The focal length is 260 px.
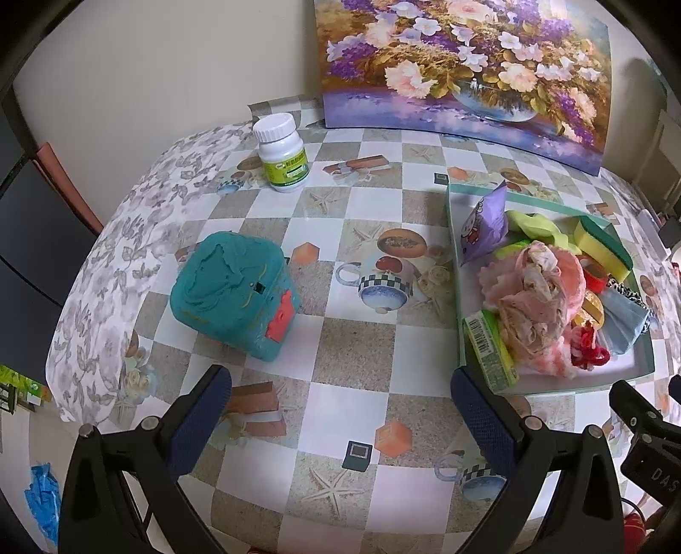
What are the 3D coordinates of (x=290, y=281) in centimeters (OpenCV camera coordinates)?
(-4.0, -0.9, 20.7)

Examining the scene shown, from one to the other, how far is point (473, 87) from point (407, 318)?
41.2 cm

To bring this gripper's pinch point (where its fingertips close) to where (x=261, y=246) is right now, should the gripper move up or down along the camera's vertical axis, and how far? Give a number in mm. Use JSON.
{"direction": "up", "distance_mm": 68}

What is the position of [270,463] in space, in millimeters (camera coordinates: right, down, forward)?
(-58, 143, 181)

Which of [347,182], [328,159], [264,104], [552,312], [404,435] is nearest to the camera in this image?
[552,312]

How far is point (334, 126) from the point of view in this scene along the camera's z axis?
410 mm

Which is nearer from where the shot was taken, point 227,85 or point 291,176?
point 291,176

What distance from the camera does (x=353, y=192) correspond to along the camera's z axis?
1.046 feet

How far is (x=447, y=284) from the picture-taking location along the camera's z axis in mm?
241

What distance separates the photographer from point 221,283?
16.5cm

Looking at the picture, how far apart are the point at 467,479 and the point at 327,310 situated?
201 mm

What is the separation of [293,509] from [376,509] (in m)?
0.067

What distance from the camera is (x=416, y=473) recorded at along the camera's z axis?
165 millimetres

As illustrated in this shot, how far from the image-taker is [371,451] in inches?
7.06

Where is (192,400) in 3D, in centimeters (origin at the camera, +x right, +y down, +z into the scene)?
(-5.2, 3.8, 7.6)

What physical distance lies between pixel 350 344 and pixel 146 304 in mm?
273

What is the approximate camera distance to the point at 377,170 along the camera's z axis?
1.101 feet

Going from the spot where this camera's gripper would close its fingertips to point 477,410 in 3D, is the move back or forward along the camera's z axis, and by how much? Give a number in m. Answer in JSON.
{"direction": "back", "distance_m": 0.051}

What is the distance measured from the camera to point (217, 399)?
90 mm

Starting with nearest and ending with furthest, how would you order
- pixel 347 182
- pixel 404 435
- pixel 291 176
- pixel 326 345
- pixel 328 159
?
pixel 404 435 → pixel 326 345 → pixel 291 176 → pixel 347 182 → pixel 328 159

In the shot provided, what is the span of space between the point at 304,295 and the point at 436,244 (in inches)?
5.92

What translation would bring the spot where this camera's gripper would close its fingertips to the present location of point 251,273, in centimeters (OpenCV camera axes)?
(-5.9, -4.8, 3.8)

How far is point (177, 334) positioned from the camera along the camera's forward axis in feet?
0.821

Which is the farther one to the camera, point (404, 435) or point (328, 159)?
point (328, 159)

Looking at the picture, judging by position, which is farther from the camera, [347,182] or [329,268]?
[347,182]

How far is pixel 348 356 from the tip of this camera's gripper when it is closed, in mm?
93

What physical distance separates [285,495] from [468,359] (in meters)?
0.185
